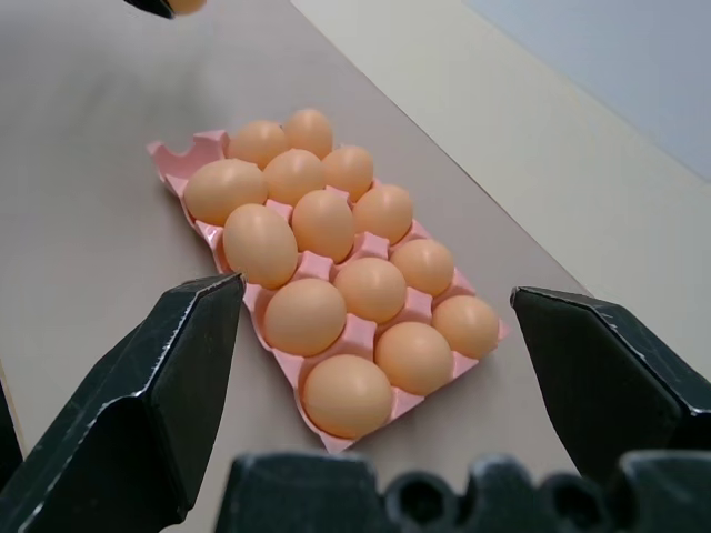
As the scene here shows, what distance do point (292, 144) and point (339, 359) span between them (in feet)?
0.59

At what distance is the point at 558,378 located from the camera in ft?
0.28

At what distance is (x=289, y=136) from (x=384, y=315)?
0.546 feet

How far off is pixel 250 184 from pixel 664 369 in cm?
24.3

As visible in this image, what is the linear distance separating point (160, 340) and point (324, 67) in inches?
19.49

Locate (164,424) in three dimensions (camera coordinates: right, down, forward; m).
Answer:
(-0.025, 0.022, 0.059)

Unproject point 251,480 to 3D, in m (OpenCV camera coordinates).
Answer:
(-0.011, 0.023, 0.047)

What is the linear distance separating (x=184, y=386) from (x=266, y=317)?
0.533 ft

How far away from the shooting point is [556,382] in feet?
0.28

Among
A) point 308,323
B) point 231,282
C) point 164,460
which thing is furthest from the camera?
point 308,323

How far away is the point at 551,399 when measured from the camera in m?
0.09

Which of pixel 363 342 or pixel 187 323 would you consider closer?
pixel 187 323

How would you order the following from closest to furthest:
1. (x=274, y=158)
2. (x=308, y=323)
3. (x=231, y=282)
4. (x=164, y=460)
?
(x=164, y=460)
(x=231, y=282)
(x=308, y=323)
(x=274, y=158)

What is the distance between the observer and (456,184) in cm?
41.2

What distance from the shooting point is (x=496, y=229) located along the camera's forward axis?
382mm

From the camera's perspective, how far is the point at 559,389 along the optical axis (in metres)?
0.08

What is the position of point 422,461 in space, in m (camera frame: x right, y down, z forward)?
(0.038, 0.103, 0.230)

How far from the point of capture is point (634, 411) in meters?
0.06

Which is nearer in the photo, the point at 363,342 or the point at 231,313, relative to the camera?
the point at 231,313

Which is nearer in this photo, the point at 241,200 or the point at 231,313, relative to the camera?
the point at 231,313

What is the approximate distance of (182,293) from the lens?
7.5 centimetres

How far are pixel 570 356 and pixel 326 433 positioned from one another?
0.15 m

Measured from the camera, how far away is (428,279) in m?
0.27
